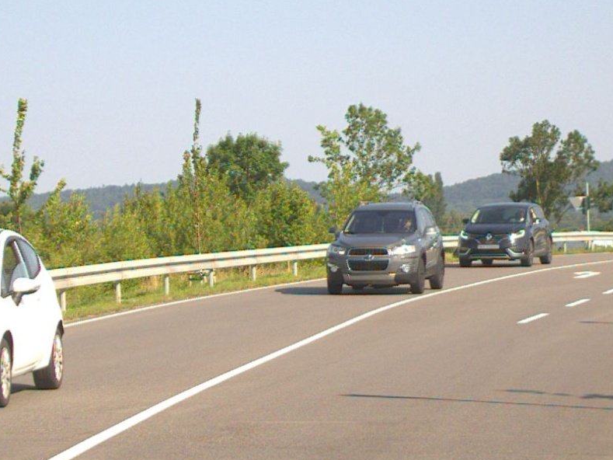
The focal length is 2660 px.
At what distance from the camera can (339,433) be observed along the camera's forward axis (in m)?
18.6

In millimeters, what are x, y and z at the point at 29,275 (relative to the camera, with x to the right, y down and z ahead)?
(-2453, 397, 23503)

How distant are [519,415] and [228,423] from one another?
2.46 metres

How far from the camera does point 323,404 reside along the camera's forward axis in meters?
21.5

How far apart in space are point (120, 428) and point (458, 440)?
2.42 m

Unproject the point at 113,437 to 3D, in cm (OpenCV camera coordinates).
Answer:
(-132, 141, 1815)

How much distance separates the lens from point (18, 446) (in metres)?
17.3

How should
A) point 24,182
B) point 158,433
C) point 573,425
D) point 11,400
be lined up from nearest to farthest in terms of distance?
point 158,433
point 573,425
point 11,400
point 24,182

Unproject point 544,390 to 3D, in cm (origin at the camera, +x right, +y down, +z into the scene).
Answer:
(208, 139, 2333)

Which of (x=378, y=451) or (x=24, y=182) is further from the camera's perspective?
(x=24, y=182)

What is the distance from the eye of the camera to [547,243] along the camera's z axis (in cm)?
6948

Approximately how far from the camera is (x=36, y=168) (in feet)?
178

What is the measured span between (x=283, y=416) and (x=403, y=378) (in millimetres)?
4724

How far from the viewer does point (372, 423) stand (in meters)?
19.5

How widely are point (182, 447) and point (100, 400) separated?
452 cm

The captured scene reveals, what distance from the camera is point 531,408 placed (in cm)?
2115

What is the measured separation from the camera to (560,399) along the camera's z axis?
873 inches

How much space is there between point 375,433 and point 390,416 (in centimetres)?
167

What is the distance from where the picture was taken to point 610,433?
61.7ft

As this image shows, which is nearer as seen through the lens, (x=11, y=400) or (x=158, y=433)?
(x=158, y=433)

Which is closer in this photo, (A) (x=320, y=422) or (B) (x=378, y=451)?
(B) (x=378, y=451)

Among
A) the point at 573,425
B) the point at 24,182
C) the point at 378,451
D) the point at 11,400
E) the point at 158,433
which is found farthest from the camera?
the point at 24,182

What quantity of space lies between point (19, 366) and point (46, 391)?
0.48 metres
